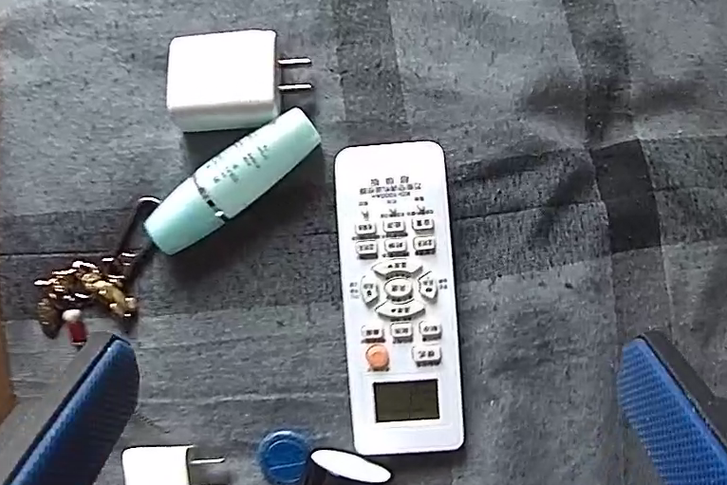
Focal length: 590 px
If a hand at the photo's centre reaches for the charger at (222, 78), does it go right or left? -> Left
If air were blown at the charger from the photo's middle outward, which way would the charger be pushed, left or right? -> Left
Turn the image a quarter turn counterclockwise. Which of the charger or the white remote would then be further right? -> The white remote
